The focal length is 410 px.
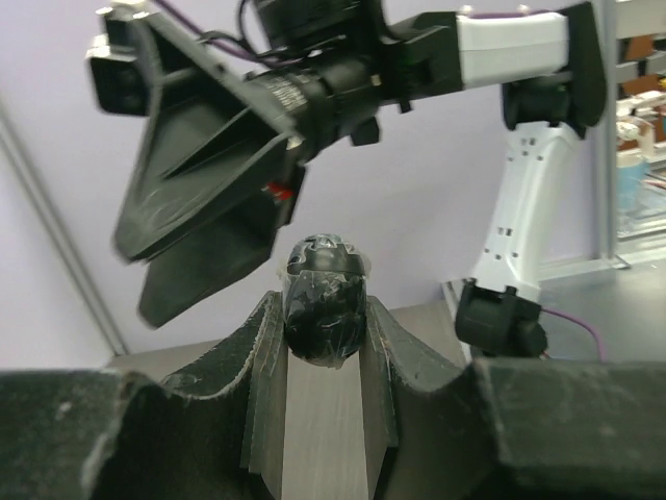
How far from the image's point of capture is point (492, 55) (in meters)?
0.345

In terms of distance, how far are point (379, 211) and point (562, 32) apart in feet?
1.317

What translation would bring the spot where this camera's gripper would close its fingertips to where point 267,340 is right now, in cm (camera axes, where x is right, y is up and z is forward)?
(-1.2, -0.3, -5.2)

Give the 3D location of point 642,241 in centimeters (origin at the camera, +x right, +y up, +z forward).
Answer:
(57.9, 2.1, 75.7)

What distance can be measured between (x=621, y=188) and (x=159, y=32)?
91.7 cm

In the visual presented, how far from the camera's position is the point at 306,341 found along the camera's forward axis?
0.376 feet

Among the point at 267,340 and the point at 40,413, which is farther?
the point at 267,340

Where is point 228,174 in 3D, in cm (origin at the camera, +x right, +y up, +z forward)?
(-4.4, 3.3, 17.1)

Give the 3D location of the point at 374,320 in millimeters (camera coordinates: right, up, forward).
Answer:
(11, -19, 113)

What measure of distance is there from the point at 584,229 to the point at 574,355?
0.299 meters

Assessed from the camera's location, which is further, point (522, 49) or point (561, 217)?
point (561, 217)

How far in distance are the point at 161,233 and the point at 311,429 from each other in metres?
0.460

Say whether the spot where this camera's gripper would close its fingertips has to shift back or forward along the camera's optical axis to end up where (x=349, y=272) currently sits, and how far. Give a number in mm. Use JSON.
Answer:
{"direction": "back", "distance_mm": 35}

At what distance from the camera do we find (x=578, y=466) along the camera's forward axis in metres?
0.030

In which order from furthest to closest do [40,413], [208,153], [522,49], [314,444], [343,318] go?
[314,444] → [522,49] → [208,153] → [343,318] → [40,413]

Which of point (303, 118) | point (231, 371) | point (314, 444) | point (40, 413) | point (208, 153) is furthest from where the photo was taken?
point (314, 444)

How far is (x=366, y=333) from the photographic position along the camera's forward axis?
11.2cm

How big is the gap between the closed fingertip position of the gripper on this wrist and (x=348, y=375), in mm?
502

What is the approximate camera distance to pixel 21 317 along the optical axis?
2.368 ft

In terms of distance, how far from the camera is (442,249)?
2.510ft

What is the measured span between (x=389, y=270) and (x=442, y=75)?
524 mm

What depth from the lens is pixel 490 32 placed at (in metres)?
0.338

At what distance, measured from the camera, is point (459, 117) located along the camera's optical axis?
676mm

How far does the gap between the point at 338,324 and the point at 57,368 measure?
870 mm

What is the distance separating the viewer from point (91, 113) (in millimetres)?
726

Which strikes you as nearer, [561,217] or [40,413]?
[40,413]

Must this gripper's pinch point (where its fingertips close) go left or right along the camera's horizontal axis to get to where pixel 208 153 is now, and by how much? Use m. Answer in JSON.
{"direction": "left", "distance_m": 0.049}
